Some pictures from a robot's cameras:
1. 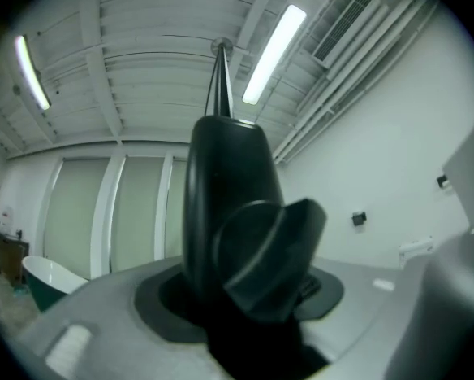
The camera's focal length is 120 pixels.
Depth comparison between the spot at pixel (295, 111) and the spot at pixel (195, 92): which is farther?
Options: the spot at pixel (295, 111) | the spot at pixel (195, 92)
the spot at pixel (295, 111)
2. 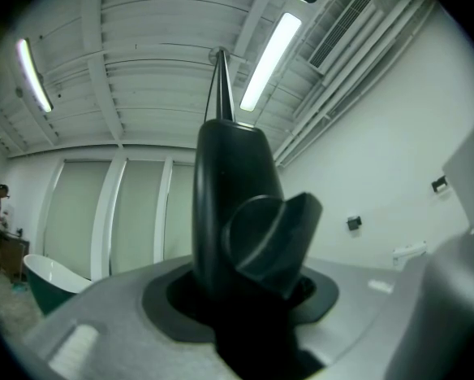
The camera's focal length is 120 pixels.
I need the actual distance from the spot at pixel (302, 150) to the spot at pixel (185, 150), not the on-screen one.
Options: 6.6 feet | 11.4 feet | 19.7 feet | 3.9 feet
6.6 feet
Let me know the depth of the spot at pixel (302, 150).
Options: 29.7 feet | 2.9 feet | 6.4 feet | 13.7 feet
6.4 feet
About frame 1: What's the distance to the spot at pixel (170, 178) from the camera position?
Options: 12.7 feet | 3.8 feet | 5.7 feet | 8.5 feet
5.7 feet
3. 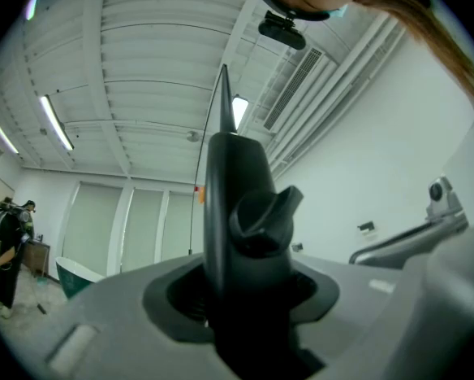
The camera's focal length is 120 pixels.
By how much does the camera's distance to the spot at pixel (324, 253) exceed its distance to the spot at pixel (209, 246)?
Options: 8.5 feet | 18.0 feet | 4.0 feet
4.0 feet
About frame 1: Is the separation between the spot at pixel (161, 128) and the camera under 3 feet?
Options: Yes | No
No
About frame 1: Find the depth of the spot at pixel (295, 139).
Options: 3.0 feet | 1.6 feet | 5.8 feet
5.8 feet
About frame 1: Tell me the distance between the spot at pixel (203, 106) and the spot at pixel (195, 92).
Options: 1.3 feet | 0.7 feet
0.7 feet
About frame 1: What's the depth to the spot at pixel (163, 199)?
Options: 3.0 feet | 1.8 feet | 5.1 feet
5.1 feet
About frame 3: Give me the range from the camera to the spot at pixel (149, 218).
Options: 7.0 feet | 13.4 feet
7.0 feet
